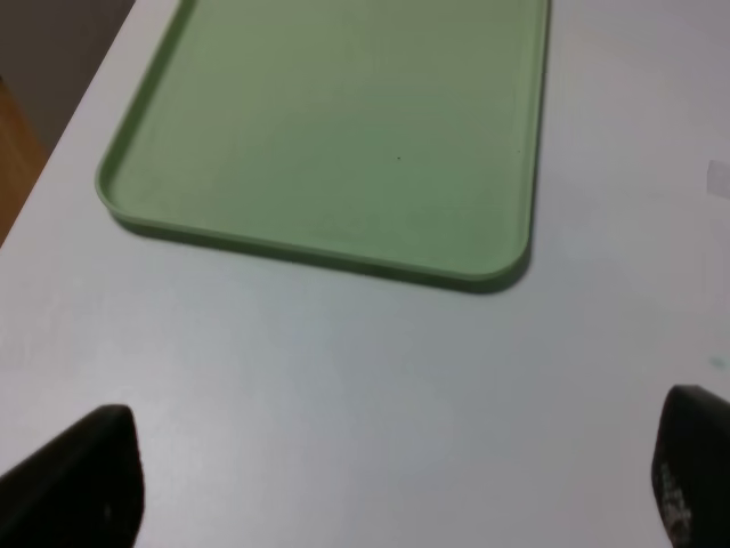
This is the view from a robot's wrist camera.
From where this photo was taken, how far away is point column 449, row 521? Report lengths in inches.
13.5 inches
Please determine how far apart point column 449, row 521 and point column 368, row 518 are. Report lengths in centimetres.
4.0 centimetres
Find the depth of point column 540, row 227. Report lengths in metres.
0.436 metres
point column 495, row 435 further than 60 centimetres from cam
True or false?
false
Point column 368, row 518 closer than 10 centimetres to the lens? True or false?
false
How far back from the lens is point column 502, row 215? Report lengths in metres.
0.436 metres
